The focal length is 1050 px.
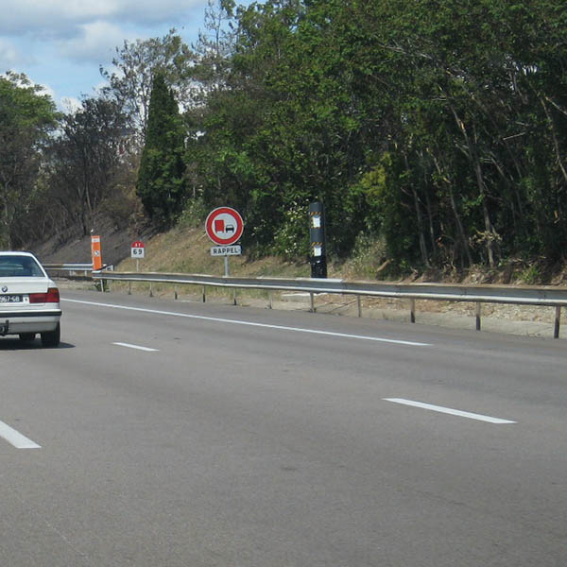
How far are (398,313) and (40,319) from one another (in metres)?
8.94

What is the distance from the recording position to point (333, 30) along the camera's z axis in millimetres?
32062

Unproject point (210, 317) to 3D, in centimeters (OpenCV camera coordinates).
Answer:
(-168, 79, 2419)

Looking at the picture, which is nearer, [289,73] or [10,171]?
[289,73]

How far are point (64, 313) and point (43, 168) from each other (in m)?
49.4

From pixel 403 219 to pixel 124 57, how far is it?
39.4 meters

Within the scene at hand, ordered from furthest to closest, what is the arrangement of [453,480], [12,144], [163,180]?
[12,144], [163,180], [453,480]

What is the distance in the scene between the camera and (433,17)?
26.1 m

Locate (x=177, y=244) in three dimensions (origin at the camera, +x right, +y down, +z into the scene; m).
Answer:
(-5.88, -2.17, 58.19)

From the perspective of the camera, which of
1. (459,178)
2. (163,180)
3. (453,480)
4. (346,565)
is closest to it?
(346,565)

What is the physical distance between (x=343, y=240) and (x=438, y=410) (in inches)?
1227

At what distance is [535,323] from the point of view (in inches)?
762

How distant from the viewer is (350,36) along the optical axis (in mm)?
28531

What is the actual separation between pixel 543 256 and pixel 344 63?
9241 millimetres

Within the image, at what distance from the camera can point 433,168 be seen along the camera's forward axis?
105 feet

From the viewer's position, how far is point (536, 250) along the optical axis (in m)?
28.6

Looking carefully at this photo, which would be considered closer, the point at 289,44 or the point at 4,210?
the point at 289,44

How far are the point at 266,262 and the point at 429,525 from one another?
41045mm

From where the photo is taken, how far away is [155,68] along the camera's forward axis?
6762 centimetres

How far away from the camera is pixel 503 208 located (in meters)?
30.2

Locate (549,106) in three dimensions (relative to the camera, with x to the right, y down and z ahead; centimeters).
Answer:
(655, -436, 2591)

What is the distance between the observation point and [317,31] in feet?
118
